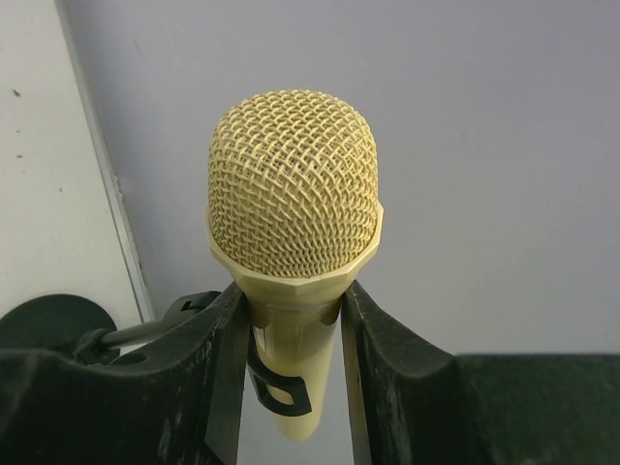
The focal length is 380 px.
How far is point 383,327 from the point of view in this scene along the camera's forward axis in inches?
3.66

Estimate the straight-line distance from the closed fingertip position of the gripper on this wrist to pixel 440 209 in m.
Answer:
0.17

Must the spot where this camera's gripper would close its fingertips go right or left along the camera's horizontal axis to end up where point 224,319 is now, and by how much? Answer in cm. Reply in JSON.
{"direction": "left", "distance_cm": 1.7}

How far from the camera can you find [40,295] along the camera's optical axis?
373 mm

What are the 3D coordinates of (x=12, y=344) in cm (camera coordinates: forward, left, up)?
(33.7, 27.0, -9.9)

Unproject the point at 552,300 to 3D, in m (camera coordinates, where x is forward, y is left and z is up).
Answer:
(0.255, -0.162, -0.045)

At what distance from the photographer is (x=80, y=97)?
45.2 cm

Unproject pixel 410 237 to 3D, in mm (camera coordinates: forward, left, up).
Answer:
(297, -76, -3)

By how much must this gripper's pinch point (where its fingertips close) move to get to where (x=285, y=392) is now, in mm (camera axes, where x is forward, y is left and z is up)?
(11, 5, -47)

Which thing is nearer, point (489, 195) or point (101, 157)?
point (489, 195)

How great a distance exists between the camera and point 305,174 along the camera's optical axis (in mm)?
94

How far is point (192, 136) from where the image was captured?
1.320 feet

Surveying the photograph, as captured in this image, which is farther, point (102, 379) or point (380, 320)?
point (380, 320)

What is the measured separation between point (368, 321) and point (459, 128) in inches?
8.23

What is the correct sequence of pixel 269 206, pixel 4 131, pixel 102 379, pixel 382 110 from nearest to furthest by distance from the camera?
pixel 102 379 → pixel 269 206 → pixel 382 110 → pixel 4 131

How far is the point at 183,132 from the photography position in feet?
1.34

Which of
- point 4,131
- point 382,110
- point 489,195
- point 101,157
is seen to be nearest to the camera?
point 489,195

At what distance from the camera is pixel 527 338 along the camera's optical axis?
0.27 meters

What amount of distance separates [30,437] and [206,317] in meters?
0.07

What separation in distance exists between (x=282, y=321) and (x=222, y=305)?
2.2 cm

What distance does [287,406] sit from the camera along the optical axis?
0.17m

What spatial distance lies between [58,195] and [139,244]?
0.11m

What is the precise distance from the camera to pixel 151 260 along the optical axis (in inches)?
19.15

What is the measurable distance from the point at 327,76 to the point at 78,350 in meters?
0.34

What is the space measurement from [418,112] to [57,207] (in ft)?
1.23

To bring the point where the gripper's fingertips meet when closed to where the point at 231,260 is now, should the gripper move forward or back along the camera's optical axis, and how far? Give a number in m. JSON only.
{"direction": "back", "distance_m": 0.042}
